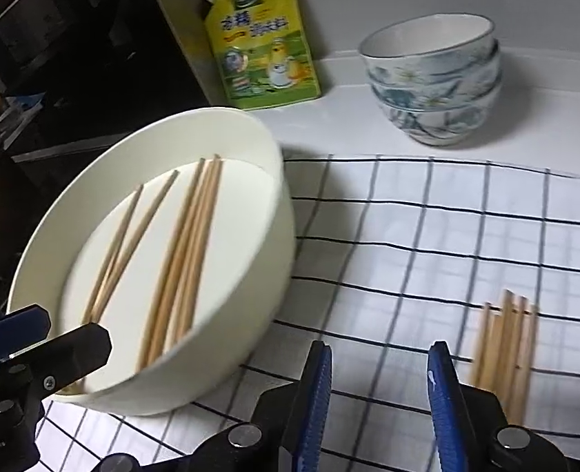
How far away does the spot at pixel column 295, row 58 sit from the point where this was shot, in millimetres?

Relative to the camera, the spot at pixel column 295, row 58 sits at a depth of 466 millimetres.

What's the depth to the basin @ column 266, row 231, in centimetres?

Relative to the camera, the basin @ column 266, row 231 sits at a depth of 26 centimetres.

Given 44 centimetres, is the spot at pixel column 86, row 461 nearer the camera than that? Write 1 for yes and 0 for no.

1

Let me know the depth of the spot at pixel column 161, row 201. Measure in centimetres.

Seen from the camera, the spot at pixel column 161, row 201 lies at a depth of 42 centimetres.

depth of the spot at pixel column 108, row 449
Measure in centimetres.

In this image, the depth of the spot at pixel column 108, row 449 is roughly 29 centimetres.

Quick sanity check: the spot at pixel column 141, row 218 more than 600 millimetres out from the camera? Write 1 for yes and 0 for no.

0

